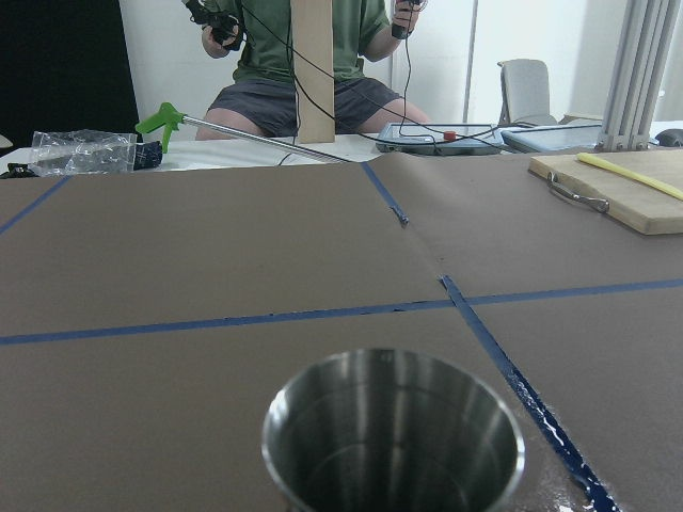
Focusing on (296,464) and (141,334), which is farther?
(141,334)

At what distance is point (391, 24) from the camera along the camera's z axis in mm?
1457

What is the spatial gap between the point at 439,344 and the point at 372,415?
0.172 meters

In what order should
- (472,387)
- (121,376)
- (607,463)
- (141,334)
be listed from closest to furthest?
1. (472,387)
2. (607,463)
3. (121,376)
4. (141,334)

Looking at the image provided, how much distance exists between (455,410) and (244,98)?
1.450 meters

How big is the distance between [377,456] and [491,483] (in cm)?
3.9

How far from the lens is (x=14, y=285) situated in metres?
0.395

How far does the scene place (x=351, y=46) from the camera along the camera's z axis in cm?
162.4

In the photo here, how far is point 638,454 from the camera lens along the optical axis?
231mm

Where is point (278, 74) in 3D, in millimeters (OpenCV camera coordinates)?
(-200, -576, 1547)

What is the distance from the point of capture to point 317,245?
0.454 metres

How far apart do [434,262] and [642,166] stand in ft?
1.206

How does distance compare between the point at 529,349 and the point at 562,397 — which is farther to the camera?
the point at 529,349

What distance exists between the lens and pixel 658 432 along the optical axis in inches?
9.59

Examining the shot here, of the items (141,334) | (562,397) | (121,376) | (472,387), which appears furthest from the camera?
(141,334)

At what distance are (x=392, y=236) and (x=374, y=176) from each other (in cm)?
20.0

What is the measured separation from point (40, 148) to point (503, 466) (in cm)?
101.0

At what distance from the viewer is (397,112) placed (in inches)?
58.95

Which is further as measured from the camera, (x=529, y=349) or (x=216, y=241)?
(x=216, y=241)

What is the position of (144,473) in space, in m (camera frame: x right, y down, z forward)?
(-0.091, 0.098, 0.228)

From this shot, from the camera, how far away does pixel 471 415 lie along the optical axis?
0.136m

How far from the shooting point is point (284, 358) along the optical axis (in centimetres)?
30.3

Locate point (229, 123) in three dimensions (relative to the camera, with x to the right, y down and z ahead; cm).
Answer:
(-31.7, -38.5, 140.5)
